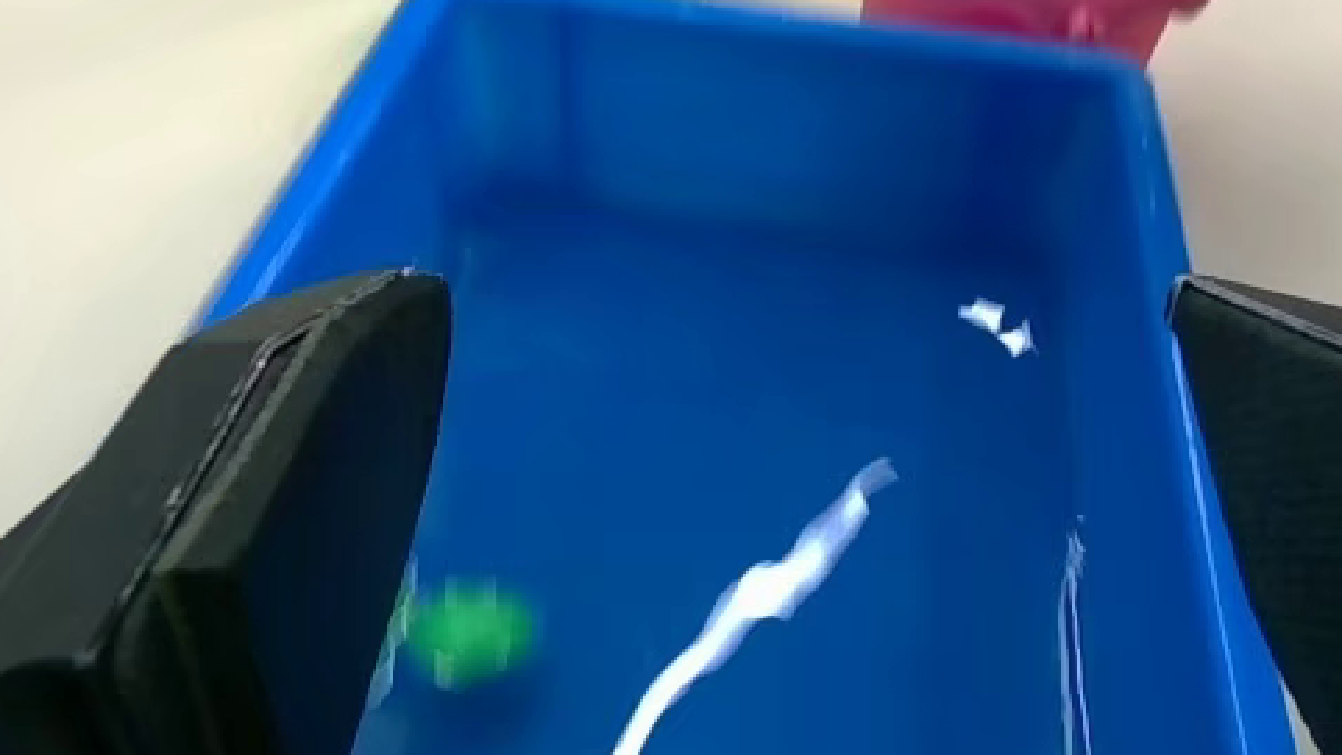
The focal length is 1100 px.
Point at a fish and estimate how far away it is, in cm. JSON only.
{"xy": [471, 631], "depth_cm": 21.5}
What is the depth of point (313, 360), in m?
0.069
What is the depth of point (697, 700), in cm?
22.0
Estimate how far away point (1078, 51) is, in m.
0.294
